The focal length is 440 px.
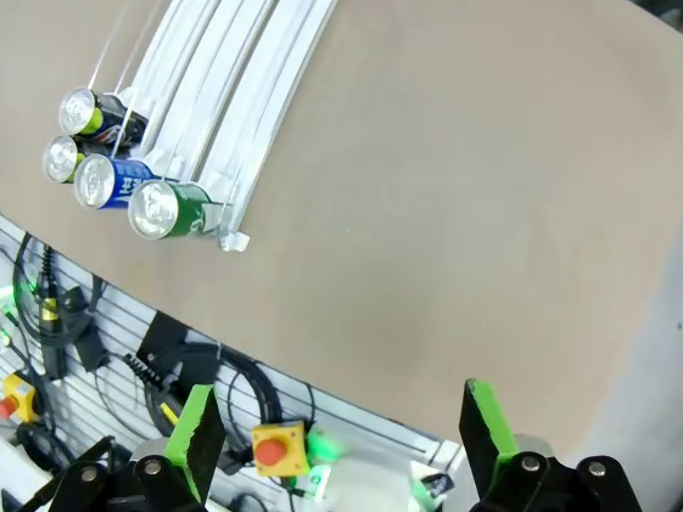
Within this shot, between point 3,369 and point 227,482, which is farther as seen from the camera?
point 3,369

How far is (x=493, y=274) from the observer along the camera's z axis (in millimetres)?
463

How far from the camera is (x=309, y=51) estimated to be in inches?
18.45

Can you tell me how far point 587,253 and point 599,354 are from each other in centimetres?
12.2

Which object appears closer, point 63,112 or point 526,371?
point 63,112

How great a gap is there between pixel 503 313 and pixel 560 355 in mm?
90

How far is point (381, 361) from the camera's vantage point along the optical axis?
48.7cm

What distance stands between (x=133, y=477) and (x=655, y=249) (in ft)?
1.80

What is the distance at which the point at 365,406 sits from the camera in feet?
1.62

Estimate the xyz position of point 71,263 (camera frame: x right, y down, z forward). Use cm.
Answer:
(-49.4, 1.4, 70.6)

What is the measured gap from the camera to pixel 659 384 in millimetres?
1268

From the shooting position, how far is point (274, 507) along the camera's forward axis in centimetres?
67.0

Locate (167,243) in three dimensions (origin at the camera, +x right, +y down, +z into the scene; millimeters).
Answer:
(-213, -15, 515)

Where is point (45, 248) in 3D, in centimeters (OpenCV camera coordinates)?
(-54.9, -1.3, 69.4)

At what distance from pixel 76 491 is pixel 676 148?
23.88 inches

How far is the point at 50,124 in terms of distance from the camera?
1.744 feet

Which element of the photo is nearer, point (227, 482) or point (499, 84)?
point (499, 84)

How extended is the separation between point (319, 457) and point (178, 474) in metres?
0.62

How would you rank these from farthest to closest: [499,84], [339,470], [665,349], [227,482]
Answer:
1. [665,349]
2. [227,482]
3. [339,470]
4. [499,84]

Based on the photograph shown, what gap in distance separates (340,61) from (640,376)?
148.5 cm

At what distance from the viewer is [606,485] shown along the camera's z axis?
8.0cm

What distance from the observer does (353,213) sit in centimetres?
47.9

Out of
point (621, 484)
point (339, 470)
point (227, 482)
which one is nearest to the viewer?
point (621, 484)
